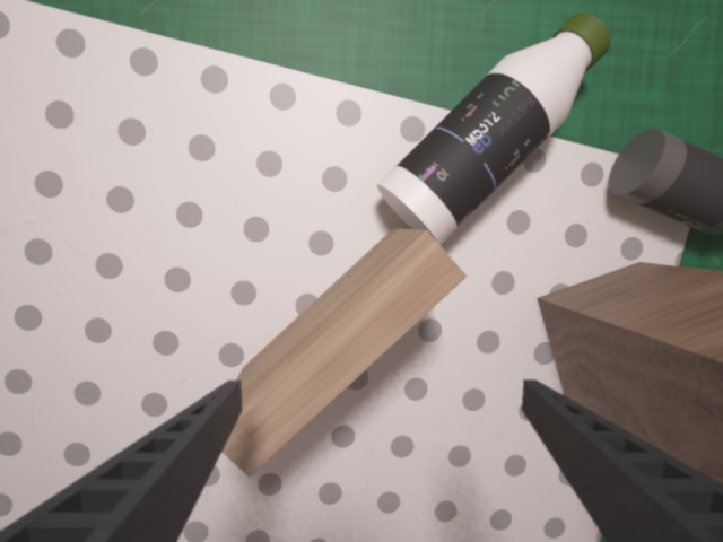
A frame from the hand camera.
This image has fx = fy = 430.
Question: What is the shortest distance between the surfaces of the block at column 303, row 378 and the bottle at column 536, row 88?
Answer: approx. 0.8cm

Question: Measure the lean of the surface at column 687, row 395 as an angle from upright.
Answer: approx. 0 deg

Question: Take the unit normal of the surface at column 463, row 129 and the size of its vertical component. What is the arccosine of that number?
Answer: approx. 34 deg

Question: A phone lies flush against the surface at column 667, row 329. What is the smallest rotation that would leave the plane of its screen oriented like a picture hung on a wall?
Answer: approx. 0 deg

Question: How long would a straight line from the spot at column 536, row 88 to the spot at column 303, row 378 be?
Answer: approx. 19.4cm

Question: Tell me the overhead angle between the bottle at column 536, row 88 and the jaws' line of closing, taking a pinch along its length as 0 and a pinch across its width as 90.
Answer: approx. 44 deg

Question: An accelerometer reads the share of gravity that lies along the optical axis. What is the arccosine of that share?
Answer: approx. 8 deg

